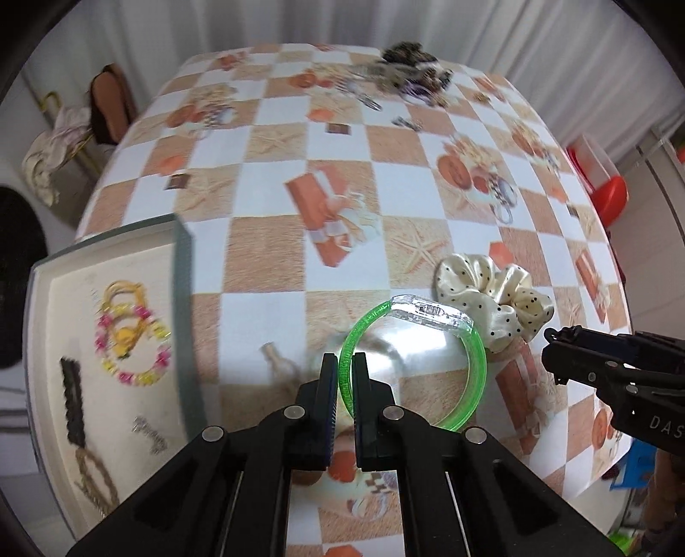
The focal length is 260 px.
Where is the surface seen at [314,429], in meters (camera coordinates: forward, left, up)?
(0.076, 0.010, -0.044)

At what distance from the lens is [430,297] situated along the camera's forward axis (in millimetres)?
204

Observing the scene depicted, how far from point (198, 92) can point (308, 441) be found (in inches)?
17.56

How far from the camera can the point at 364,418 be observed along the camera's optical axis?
0.080 m

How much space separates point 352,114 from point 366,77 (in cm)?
11.3

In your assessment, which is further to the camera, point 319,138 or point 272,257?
point 319,138

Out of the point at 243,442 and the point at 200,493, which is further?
the point at 243,442

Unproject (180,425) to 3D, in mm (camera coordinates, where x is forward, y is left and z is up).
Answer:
(146, 119, -96)

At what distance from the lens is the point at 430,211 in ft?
0.758

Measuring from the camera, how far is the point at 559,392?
7.47 inches

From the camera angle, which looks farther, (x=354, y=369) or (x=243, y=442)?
(x=354, y=369)

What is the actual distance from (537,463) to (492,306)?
0.178m

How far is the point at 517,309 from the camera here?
169mm

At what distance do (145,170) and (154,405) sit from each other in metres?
0.245

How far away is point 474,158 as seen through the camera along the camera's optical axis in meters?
0.269

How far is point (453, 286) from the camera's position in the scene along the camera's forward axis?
0.644 ft

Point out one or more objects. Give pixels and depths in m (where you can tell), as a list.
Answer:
- beaded bracelet (128, 342)
- green translucent bangle (475, 372)
- grey-rimmed jewelry tray (181, 274): 0.161 m

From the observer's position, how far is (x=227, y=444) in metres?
0.064
